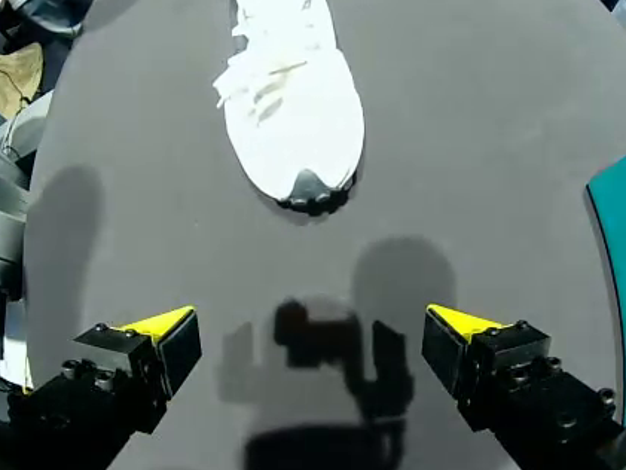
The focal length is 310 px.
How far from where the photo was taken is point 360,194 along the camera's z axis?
0.771ft

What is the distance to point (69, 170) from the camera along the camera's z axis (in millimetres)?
274

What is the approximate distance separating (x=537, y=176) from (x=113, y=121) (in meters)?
0.43

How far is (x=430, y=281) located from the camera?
8.44 inches

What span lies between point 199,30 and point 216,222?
0.25 m

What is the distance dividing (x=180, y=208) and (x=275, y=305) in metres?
0.11

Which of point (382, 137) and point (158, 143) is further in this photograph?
point (158, 143)

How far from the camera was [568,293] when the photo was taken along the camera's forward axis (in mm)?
196

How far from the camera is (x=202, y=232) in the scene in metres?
0.24

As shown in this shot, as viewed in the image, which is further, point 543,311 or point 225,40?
point 225,40

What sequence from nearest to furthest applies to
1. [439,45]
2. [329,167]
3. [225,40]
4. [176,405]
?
[329,167] < [176,405] < [439,45] < [225,40]

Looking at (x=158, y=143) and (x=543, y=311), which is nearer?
(x=543, y=311)

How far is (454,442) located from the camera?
0.18 metres

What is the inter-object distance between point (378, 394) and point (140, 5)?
1.911 feet

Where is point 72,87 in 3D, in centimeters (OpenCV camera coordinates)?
(-34.5, -19.8, 31.2)

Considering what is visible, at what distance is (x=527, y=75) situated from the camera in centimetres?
24.5

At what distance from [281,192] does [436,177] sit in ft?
0.40

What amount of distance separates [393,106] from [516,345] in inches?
9.14

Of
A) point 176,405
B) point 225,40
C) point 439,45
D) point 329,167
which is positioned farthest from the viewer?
point 225,40

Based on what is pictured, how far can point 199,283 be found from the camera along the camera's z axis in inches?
9.10

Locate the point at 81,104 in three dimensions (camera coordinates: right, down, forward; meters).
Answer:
(-0.301, -0.158, 0.298)

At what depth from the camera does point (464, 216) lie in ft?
0.73

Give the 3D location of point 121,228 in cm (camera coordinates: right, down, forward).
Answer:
(-17.5, -0.2, 25.0)
